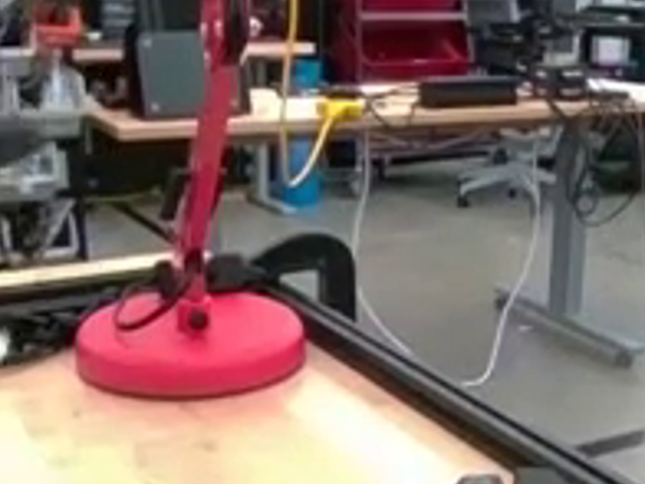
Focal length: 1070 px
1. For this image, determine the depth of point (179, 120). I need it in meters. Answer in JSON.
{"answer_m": 2.551}
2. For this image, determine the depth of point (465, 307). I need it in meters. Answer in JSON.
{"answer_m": 3.411}
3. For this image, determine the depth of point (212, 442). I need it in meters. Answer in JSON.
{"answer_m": 0.578}
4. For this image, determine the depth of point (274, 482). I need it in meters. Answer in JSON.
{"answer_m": 0.532}
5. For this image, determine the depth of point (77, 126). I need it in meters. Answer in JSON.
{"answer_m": 2.503}
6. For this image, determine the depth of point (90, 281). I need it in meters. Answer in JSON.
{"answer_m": 0.833}
